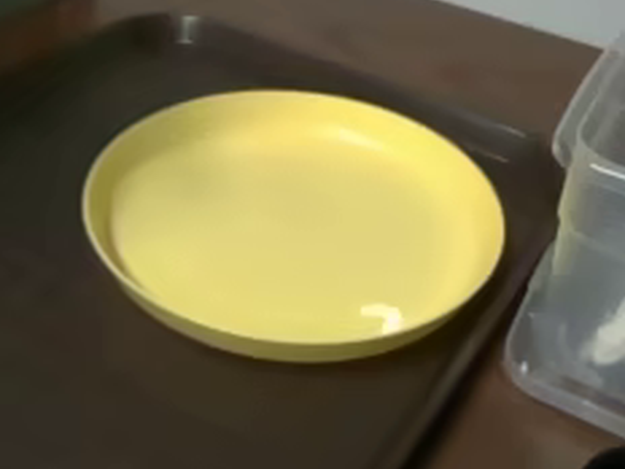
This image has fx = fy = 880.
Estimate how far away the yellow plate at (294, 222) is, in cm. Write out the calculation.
Real span ≈ 18.1 cm
Edges: (87, 226), (502, 226)
Apparent span = 502 − 87 = 415 px
Depth = focal length × real span / apparent span = 880 × 18.1 / 415 = 38.4 cm
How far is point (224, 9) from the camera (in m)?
0.611
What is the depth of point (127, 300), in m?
0.349
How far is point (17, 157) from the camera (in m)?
0.428
